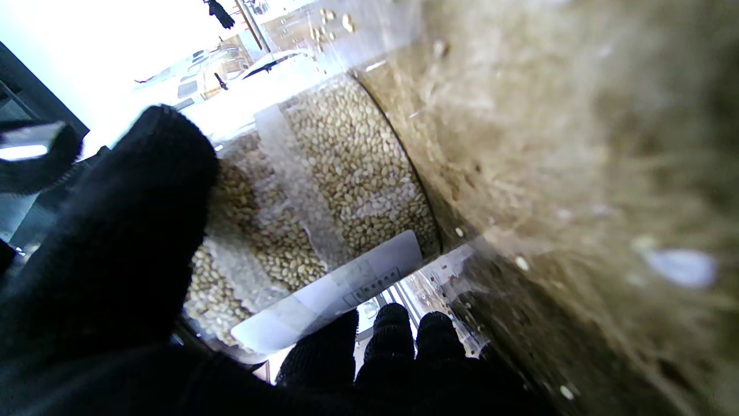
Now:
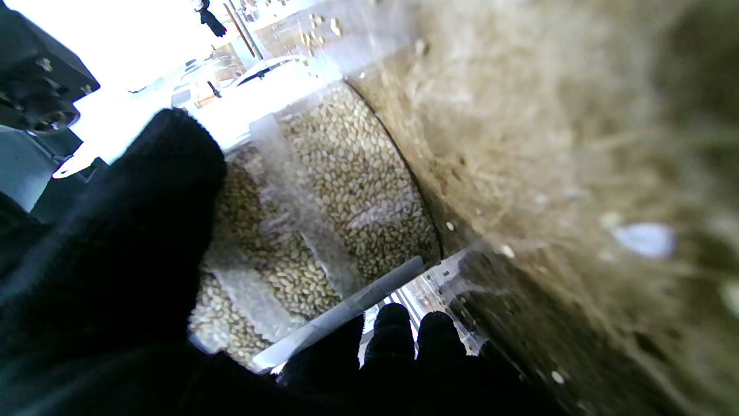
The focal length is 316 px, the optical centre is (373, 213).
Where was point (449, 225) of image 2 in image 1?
[458, 231]
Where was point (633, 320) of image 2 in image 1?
[658, 346]
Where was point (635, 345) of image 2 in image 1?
[658, 372]
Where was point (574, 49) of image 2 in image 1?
[618, 60]
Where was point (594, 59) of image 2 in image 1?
[641, 72]
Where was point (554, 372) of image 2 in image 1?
[563, 386]
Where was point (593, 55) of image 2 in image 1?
[640, 68]
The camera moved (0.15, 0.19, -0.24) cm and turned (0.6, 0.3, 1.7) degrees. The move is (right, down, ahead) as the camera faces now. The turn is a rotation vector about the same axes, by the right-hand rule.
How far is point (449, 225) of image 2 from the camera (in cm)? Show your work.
Match in image 1: (458, 231)
Lens distortion: small
Corrected for the turn = (458, 231) rotated by (-0.6, -0.3, -1.7) degrees = (457, 232)
Disparity in x = 457 - 449 = 8 px, too small to triangulate
Depth by eye: about 8.3 cm
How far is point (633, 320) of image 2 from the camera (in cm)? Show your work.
Match in image 1: (658, 346)
Lens distortion: small
Corrected for the turn = (658, 346) rotated by (-0.6, -0.3, -1.7) degrees = (660, 341)
Disparity in x = 660 - 633 = 27 px
Pixels from centre = 660 - 373 = 287 px
Depth = (focal length * move right - pixels from centre * move ahead) / disparity = (316 * 0.15 - 287 * (-0.24)) / 27 = (47.4 - (-68.88)) / 27 = 116.28 / 27 = 4.3 cm
